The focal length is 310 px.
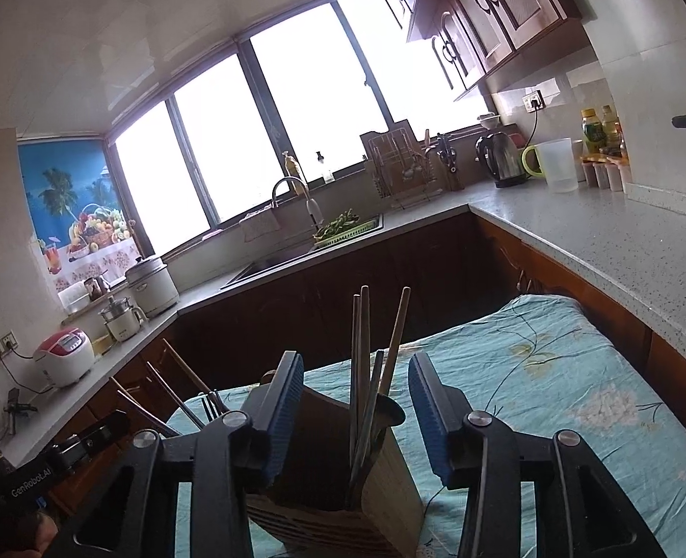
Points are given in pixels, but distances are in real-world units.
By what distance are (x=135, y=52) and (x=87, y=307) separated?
4.506 ft

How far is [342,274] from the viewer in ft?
4.197

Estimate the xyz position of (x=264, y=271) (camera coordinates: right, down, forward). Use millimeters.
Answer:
(-340, -34, 1336)

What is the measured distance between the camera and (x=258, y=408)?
85 millimetres

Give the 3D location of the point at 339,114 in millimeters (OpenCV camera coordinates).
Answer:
(-24, -955, 1650)

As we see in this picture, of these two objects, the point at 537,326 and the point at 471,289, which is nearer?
the point at 537,326

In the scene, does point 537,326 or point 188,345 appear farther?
point 188,345

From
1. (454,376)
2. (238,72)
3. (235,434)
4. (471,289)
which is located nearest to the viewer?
(235,434)

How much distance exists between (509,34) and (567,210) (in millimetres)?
625

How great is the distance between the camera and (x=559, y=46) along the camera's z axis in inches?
24.21

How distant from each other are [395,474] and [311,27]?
2.075 m

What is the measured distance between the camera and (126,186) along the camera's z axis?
5.787 feet

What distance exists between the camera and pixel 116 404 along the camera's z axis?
84.0 centimetres

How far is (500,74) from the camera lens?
1.047 metres

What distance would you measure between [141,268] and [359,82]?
62.08 inches

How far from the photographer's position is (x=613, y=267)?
31.4 centimetres

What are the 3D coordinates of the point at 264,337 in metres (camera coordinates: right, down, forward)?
(-0.362, 0.269, 1.404)

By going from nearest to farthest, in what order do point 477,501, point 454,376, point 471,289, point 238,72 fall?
point 477,501 → point 454,376 → point 471,289 → point 238,72

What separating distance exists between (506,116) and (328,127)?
3.635ft

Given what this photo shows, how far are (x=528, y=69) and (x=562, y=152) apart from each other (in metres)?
0.614

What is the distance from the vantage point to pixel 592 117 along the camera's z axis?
26.42 inches

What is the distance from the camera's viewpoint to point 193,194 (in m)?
1.827

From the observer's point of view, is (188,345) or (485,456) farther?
(188,345)
